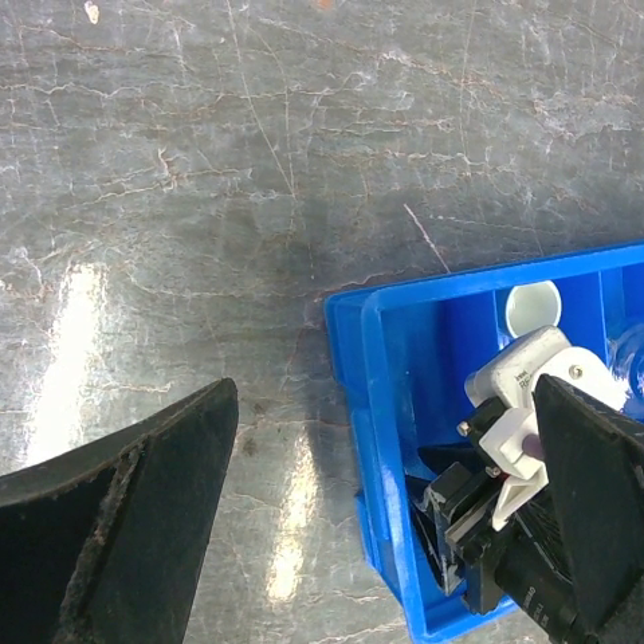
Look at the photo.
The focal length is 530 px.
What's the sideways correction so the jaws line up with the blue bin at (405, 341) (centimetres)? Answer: Right by 1.2 cm.
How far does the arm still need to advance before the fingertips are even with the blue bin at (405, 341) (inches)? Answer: 5.4 in.
